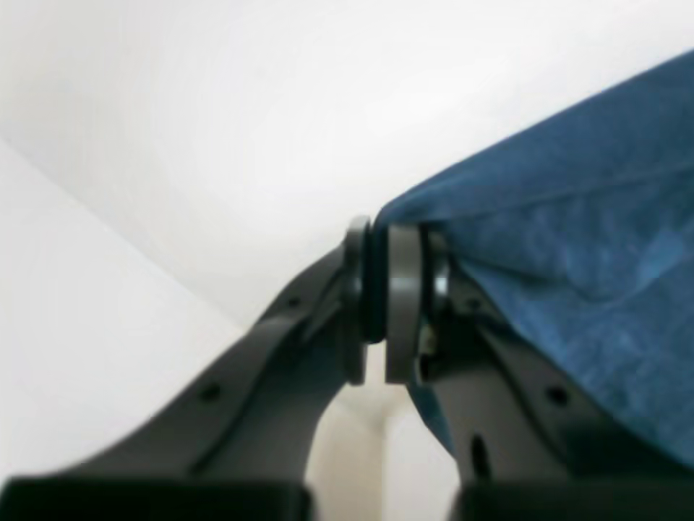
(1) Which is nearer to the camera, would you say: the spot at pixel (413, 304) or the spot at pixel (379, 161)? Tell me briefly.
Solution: That's the spot at pixel (413, 304).
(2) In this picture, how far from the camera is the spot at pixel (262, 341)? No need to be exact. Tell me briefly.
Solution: Maybe 7 cm.
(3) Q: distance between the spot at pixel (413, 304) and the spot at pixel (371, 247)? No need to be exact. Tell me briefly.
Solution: Approximately 2 cm.
